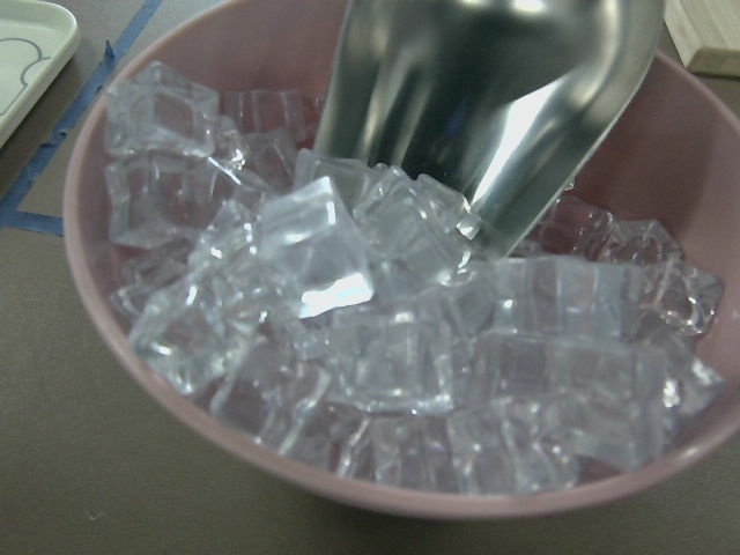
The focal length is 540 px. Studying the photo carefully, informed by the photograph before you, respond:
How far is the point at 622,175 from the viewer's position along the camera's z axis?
20.4 centimetres

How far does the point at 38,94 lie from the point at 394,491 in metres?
0.293

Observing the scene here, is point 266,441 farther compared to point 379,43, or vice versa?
point 379,43

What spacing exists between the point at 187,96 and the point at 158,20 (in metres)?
0.200

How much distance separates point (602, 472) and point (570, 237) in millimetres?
114

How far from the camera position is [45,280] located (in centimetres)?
23.3

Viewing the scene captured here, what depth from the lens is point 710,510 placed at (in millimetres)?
198

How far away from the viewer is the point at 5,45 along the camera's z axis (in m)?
0.315

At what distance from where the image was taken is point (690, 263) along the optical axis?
178 millimetres

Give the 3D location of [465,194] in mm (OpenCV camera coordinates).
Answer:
(34, -31, 194)

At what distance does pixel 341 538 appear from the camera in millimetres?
185

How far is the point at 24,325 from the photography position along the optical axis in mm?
221

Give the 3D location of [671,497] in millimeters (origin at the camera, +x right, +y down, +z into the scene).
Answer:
(112, 81, 200)

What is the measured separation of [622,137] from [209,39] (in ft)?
0.515

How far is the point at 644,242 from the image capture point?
0.190 meters

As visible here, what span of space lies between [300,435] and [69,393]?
129mm

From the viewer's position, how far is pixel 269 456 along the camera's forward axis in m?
0.115

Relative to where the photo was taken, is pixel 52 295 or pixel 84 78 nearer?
pixel 52 295

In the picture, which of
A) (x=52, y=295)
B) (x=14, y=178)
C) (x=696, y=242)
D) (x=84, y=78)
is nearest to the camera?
(x=696, y=242)

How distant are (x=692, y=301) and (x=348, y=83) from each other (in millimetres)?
136

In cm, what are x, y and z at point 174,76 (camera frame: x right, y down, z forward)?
(-6.8, -7.1, 18.6)

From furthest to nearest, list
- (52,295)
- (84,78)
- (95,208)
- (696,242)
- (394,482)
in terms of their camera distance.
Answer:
1. (84,78)
2. (52,295)
3. (696,242)
4. (95,208)
5. (394,482)

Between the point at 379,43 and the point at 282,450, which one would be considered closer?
the point at 282,450
